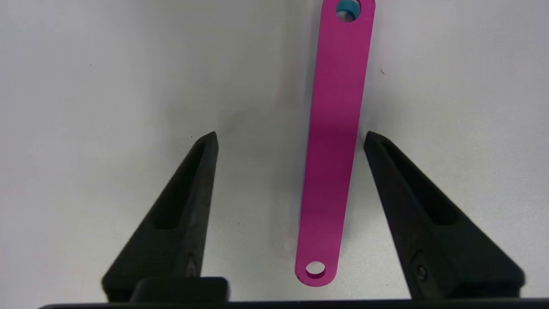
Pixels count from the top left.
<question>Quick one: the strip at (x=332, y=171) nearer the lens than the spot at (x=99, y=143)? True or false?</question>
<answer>True</answer>
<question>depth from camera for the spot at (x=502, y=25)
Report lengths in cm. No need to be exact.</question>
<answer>12 centimetres, roughly.</answer>
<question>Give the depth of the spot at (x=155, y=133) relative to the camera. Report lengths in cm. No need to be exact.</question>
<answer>14 centimetres or so.</answer>
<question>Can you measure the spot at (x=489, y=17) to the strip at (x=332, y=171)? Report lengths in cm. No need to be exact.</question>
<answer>Around 9 centimetres, point to point.</answer>
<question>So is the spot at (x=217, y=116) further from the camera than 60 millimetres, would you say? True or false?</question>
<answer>True</answer>
